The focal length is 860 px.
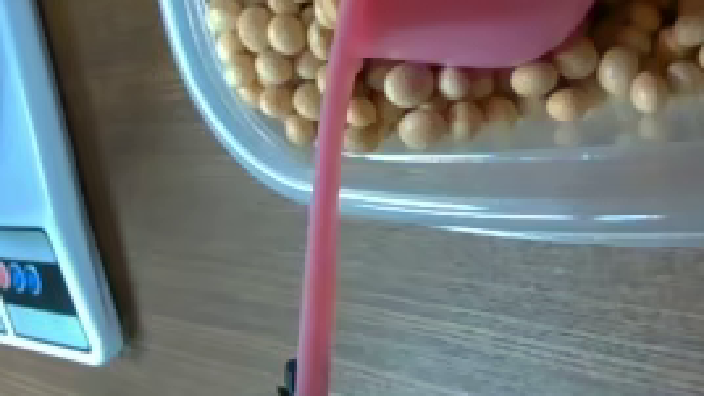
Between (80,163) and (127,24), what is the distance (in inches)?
2.77

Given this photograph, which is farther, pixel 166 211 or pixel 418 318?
pixel 166 211

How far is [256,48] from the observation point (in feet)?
0.496

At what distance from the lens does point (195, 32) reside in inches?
6.21

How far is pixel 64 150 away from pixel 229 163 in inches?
3.30

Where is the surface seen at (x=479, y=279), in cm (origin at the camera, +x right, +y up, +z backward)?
(3.2, -2.1, -22.3)

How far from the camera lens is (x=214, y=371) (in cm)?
31.3

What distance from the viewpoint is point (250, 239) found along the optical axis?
0.278 metres

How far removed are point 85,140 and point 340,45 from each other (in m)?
0.247

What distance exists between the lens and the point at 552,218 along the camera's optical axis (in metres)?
0.120

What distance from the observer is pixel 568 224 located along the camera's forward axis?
12.0cm

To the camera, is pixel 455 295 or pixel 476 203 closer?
pixel 476 203

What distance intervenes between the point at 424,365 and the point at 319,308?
6.26 inches

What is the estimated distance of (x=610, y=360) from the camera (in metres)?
0.205

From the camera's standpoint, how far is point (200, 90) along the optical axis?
0.523 feet

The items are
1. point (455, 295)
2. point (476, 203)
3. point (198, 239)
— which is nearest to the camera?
point (476, 203)

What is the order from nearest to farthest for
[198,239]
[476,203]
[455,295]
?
[476,203] → [455,295] → [198,239]

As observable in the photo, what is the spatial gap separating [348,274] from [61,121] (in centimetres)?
13.8

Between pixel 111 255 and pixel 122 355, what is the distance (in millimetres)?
45

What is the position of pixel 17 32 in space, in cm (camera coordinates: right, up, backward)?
(-12.4, 6.1, -30.5)

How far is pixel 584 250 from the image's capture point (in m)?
0.201

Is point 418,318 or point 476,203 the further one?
point 418,318

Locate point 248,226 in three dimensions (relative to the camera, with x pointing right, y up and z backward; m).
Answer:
(-0.034, -0.009, -0.277)
